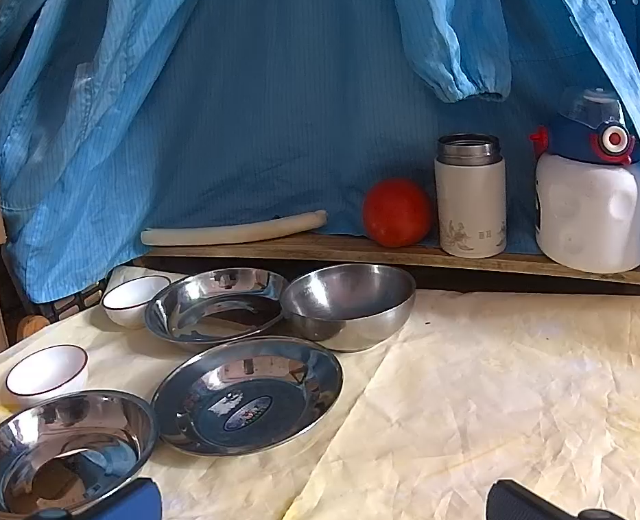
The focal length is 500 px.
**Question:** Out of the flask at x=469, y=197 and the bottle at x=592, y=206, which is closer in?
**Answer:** bottle

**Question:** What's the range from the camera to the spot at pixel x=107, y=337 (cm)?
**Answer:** 55.4

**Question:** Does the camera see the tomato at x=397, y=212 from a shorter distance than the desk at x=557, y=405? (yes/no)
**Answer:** No.

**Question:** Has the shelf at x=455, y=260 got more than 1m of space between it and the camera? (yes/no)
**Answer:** No.

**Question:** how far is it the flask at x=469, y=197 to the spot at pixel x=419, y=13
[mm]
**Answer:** 168

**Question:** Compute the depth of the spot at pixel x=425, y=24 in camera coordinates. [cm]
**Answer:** 37.2

